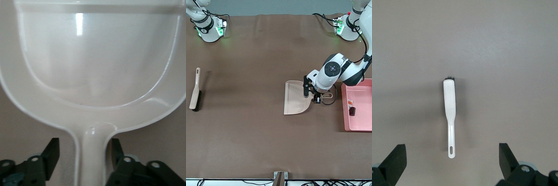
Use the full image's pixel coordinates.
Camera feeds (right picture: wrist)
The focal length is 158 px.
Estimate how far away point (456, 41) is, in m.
0.569
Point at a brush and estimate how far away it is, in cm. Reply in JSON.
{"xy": [448, 100], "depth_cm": 56.5}
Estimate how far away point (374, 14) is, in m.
0.554
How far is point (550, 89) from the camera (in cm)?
59.9
